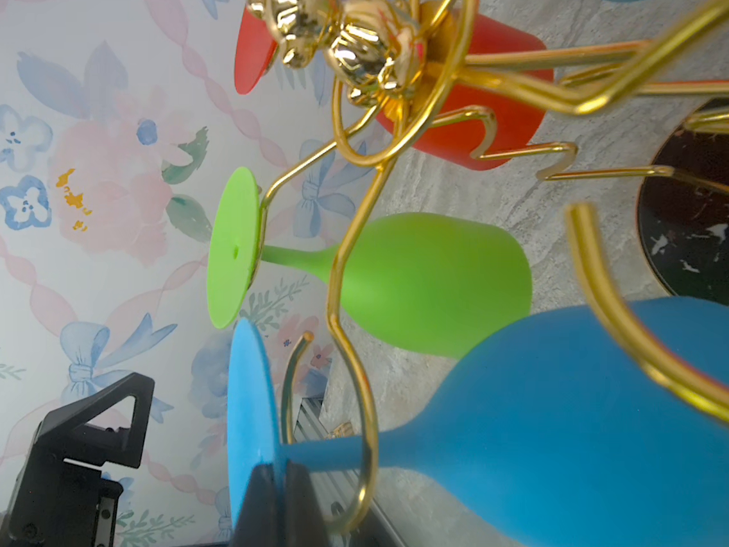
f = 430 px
Checking: how far is pixel column 231, row 269 from my camera right now?
205 millimetres
Camera-to-pixel column 89, row 234 range?
496 millimetres
Tell me how far into the scene pixel column 708, row 251 sits, measured from the camera.
315 millimetres
I'd like to know how much farther pixel column 199, row 237 is than pixel column 611, row 322 from where the camera is.
508 millimetres
Between pixel column 61, row 280 and pixel column 715, row 212, what's closest to the camera?
pixel column 715, row 212
Say how far pixel column 89, row 234 is from pixel column 611, row 322.
578 millimetres
